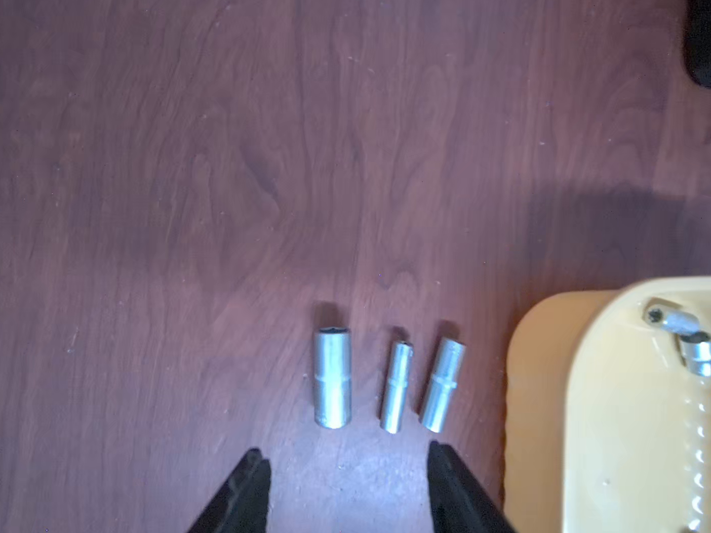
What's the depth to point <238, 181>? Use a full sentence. The distance from the camera to point <238, 181> is 7.3 in.
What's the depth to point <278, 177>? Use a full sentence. The distance from the camera to point <278, 177> is 7.4 in.
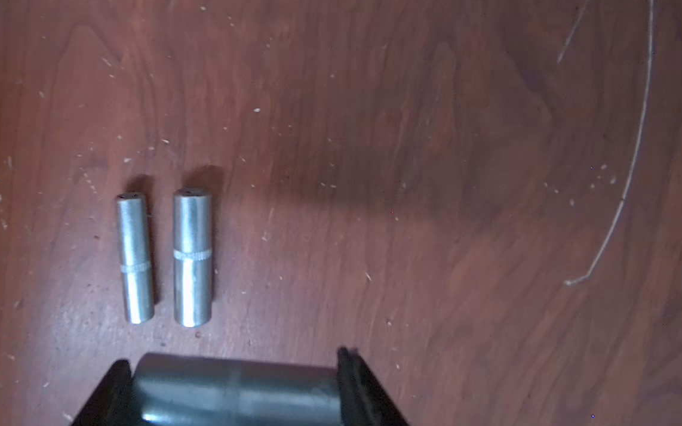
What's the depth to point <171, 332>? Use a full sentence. The distance from the camera to point <171, 332> is 6.3 in.
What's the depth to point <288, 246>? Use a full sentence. The distance from the camera to point <288, 246> is 6.4 in.
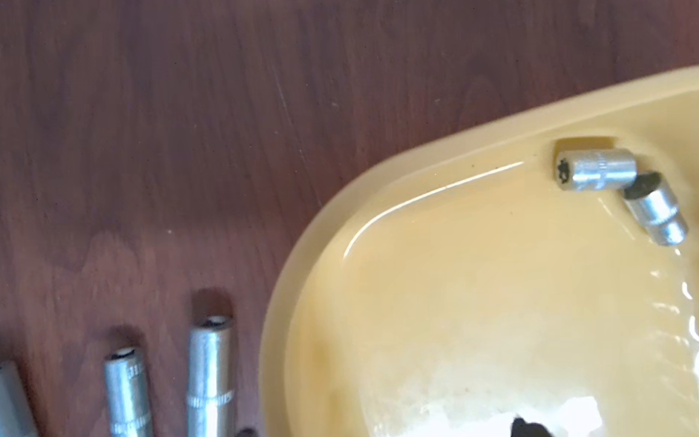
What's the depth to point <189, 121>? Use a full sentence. The distance from the camera to point <189, 121> is 6.9 in.
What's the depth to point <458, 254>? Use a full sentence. The distance from the camera to point <458, 254> is 7.1 in.
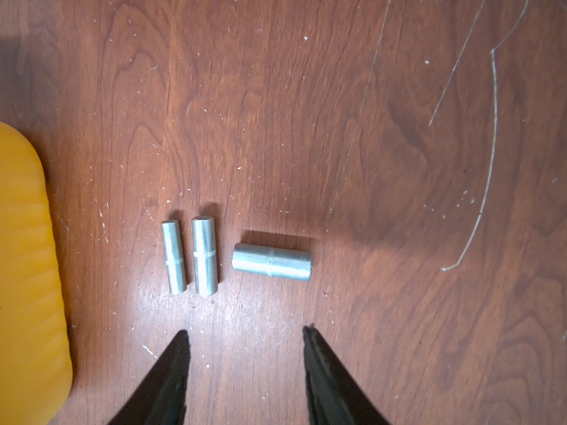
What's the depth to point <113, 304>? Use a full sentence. The distance from the camera to point <113, 304> is 6.6 in.
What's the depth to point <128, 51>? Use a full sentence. The distance from the camera to point <128, 51> is 5.7 in.
